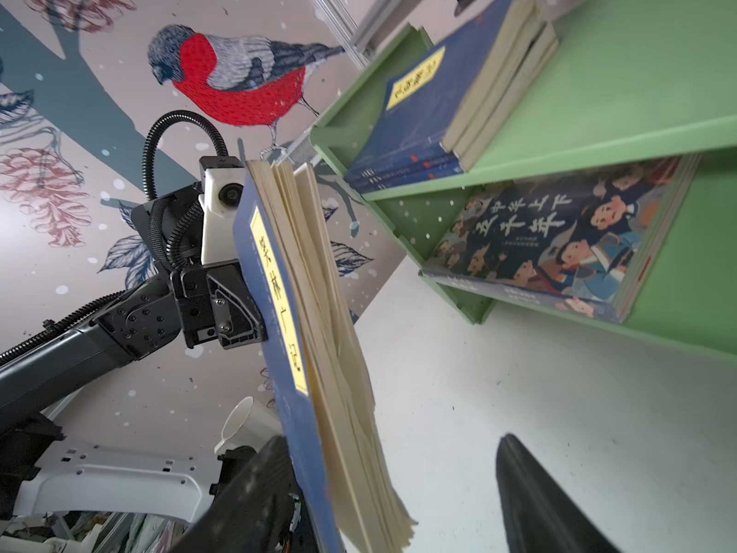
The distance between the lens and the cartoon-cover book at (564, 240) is 26.6 centimetres.
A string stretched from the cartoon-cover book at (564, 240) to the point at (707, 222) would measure 9.5 centimetres.
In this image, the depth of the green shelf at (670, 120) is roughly 10.7 centimetres.
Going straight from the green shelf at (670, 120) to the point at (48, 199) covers 85.1 centimetres.
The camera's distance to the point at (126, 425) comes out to 70.3 centimetres.
